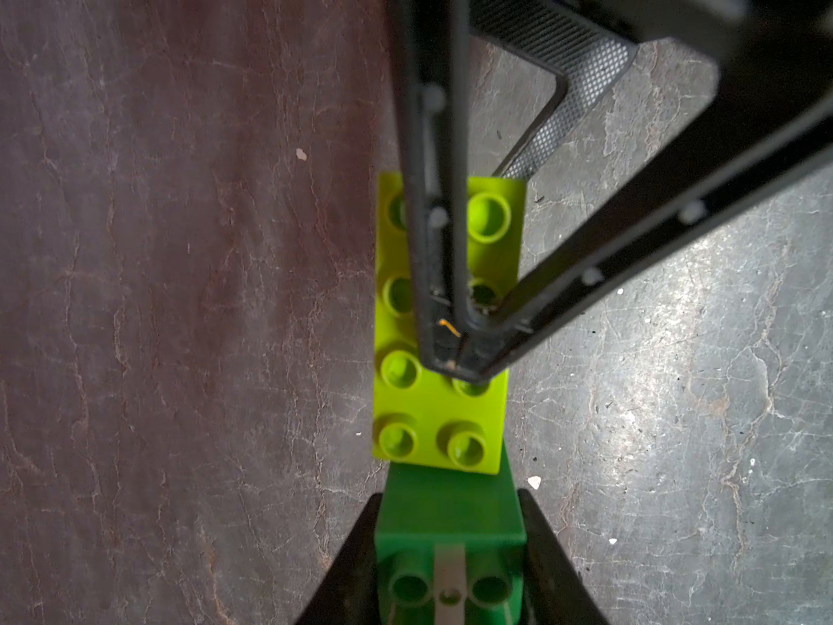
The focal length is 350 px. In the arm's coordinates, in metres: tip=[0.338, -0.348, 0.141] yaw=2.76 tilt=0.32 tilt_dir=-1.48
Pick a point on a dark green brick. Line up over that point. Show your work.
Dark green brick: pixel (451, 509)
Where the gripper would land: (449, 509)
Error right in the picture ~ 0.003 m
Error up in the picture ~ 0.013 m
Picture right, in the arm's axes = (cos(yaw), sin(yaw)) = (cos(2.76), sin(2.76)) = (-0.928, 0.372)
Picture up, in the arm's axes = (-sin(yaw), cos(yaw)) = (-0.372, -0.928)
Move = error right * picture right + error up * picture up = 0.003 * (-0.928, 0.372) + 0.013 * (-0.372, -0.928) = (-0.008, -0.011) m
New position = tip + move = (0.338, -0.348) + (-0.008, -0.011) = (0.330, -0.359) m
Length of the move = sqrt((-0.008)**2 + (-0.011)**2) = 0.014 m
Lined up before moving (within 0.02 m)? 0.014 < 0.02, so yes
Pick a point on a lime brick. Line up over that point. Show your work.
Lime brick: pixel (440, 400)
Where the gripper would land: (449, 509)
Error right in the picture ~ 0.000 m
Error up in the picture ~ 0.033 m
Picture right, in the arm's axes = (cos(yaw), sin(yaw)) = (cos(2.76), sin(2.76)) = (-0.928, 0.372)
Picture up, in the arm's axes = (-sin(yaw), cos(yaw)) = (-0.372, -0.928)
Move = error right * picture right + error up * picture up = 0.000 * (-0.928, 0.372) + 0.033 * (-0.372, -0.928) = (-0.012, -0.031) m
New position = tip + move = (0.338, -0.348) + (-0.012, -0.031) = (0.326, -0.379) m
Length of the move = sqrt((-0.012)**2 + (-0.031)**2) = 0.033 m
Lined up before moving (within 0.02 m)? 0.033 >= 0.02, so no
